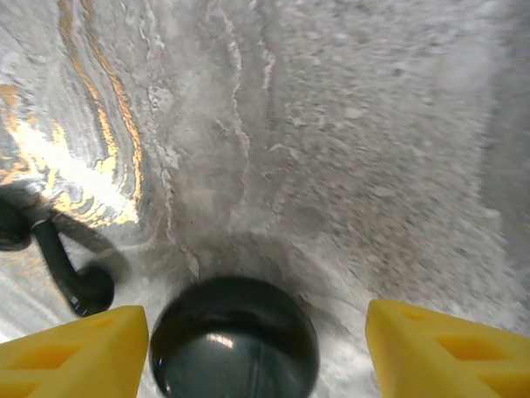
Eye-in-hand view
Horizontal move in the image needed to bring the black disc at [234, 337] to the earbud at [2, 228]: left.
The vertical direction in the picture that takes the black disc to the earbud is up.
